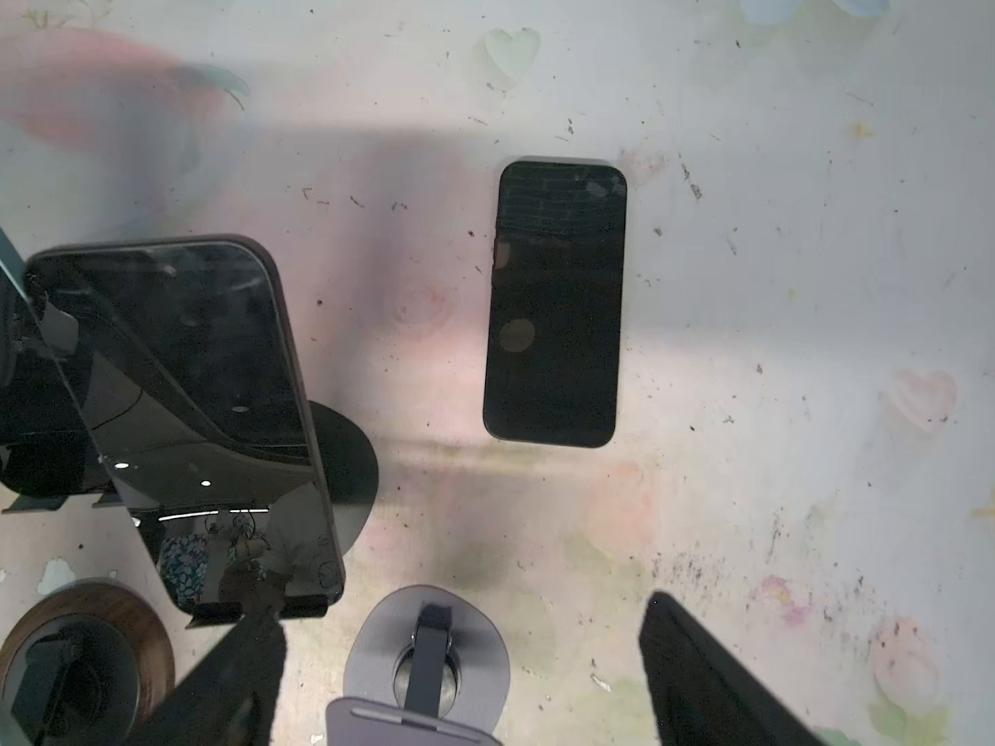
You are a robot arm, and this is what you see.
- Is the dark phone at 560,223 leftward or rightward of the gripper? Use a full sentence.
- The dark phone at 560,223 is positioned to the gripper's right.
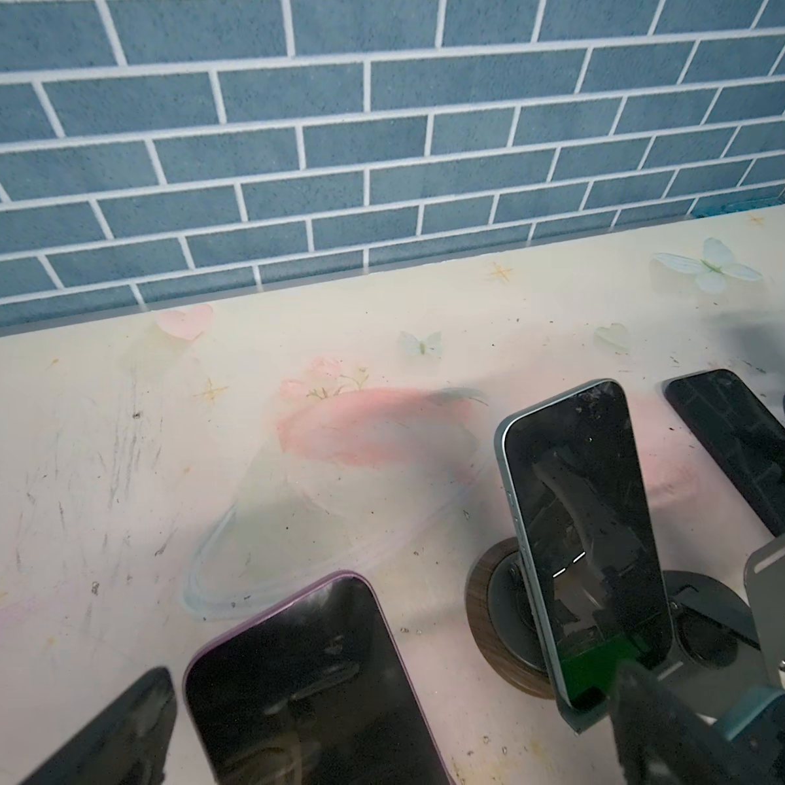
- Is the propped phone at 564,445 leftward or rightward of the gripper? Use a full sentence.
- The propped phone at 564,445 is positioned to the gripper's right.
